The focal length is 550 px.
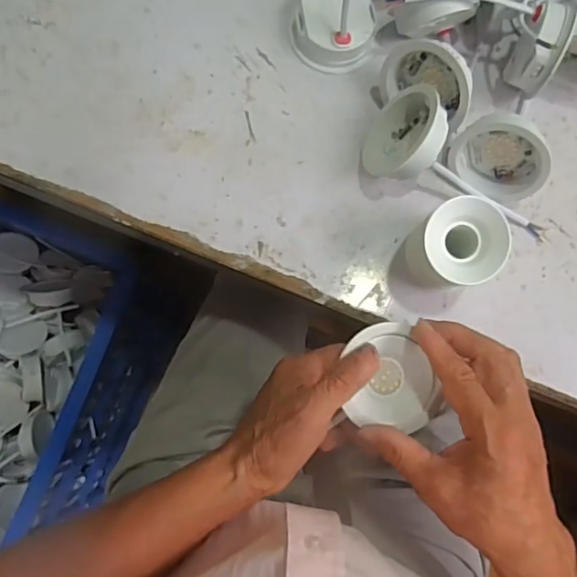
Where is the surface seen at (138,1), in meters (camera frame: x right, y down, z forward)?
(-0.116, -0.228, 0.461)

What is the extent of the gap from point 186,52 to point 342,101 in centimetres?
12.9

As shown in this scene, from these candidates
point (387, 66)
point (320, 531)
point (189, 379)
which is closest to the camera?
point (320, 531)

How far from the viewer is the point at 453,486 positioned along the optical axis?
304mm

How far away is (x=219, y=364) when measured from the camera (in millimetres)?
527

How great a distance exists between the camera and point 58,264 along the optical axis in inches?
34.98

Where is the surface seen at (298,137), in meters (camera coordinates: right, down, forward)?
(0.011, -0.117, 0.440)

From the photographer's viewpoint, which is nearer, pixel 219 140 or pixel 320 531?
pixel 320 531

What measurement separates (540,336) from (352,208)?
0.579 feet

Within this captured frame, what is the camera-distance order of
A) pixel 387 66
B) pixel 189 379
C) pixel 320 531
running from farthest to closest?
pixel 189 379 > pixel 387 66 > pixel 320 531

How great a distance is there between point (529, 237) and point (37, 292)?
658 millimetres

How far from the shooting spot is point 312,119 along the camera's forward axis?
0.443m

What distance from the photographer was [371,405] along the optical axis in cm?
35.9

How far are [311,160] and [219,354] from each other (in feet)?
0.679

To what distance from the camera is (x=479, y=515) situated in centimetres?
29.9

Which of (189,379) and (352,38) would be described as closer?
(352,38)

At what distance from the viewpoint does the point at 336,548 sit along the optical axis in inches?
12.46

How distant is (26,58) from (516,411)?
1.441 ft

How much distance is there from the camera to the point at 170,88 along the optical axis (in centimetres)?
44.7

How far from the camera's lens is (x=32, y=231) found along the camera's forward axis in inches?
33.65

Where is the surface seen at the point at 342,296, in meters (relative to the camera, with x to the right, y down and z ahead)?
(0.043, 0.007, 0.418)

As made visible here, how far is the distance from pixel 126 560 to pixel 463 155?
35.1 centimetres
